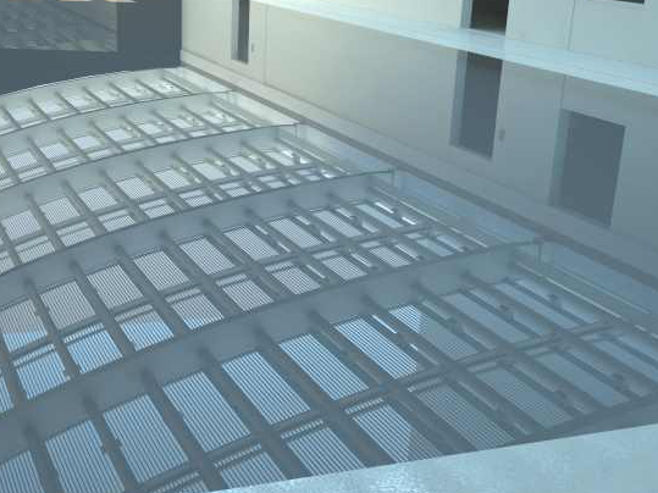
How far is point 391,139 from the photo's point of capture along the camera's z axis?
8.74m

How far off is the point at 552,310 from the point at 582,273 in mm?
675

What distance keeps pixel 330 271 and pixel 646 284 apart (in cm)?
156

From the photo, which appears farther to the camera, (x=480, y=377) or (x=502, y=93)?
(x=502, y=93)

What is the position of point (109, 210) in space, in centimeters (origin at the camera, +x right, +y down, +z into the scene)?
(-119, -19, 593)

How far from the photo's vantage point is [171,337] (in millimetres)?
4094

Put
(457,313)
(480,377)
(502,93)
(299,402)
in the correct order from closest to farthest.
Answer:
1. (299,402)
2. (480,377)
3. (457,313)
4. (502,93)

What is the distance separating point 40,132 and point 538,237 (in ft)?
12.9

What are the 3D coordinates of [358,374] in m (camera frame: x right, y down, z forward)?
(0.11, 0.46, 3.83)

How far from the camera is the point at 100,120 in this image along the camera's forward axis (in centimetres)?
870

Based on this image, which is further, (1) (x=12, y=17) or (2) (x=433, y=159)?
(1) (x=12, y=17)

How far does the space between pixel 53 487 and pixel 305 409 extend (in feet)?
2.98

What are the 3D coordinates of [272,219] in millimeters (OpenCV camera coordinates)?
(-307, -145, 5967)

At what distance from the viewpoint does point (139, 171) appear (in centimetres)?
694

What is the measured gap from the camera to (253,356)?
3.94 m

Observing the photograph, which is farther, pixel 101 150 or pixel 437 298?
pixel 101 150

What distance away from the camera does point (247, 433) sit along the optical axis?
3306mm

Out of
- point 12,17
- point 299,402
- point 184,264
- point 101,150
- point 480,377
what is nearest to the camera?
point 299,402

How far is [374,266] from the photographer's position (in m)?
5.18

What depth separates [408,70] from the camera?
13.9 metres

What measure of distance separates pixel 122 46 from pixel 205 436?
37.8ft

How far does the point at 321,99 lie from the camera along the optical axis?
1074 cm

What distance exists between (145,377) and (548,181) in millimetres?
4492
